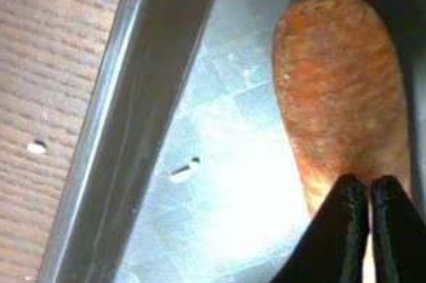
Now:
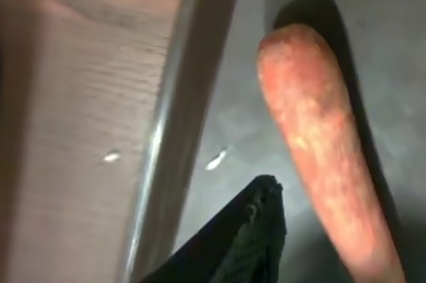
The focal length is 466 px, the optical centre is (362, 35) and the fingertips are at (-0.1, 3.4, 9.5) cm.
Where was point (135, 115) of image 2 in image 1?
[71, 94]
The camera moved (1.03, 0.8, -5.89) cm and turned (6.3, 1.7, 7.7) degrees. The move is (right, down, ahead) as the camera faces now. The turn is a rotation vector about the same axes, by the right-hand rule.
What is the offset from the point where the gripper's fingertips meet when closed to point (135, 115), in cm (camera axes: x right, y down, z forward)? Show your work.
Same point in image 1: (71, 94)
Lens distortion: small
Corrected for the turn = (71, 94) rotated by (-6.3, -1.7, -7.7) degrees = (58, 190)
Parallax in x = 58 - 135 = -77 px
Pixels from centre = 58 - 362 = -304 px
Depth = (focal length × move right - pixels from centre × move ahead) / parallax = (466 × 1.03 - (-304) × (-5.89)) / (-77) = (479.98 - 1790.56) / (-77) = -1310.58 / (-77) = 17.0 cm
Right of the camera = (x - centre x) × depth / focal length = (135 - 362) × 17.0 / 466 = -8.3 cm
Down from the camera = (y - centre y) × depth / focal length = (115 - 35) × 17.0 / 466 = 2.9 cm
Offset = (right, down, depth) - fingertips = (-8.3, 2.9, 17.0) - (-0.1, 3.4, 9.5) = (-8.2, -0.5, 7.5) cm
Would the fingertips close on that exact spot? no
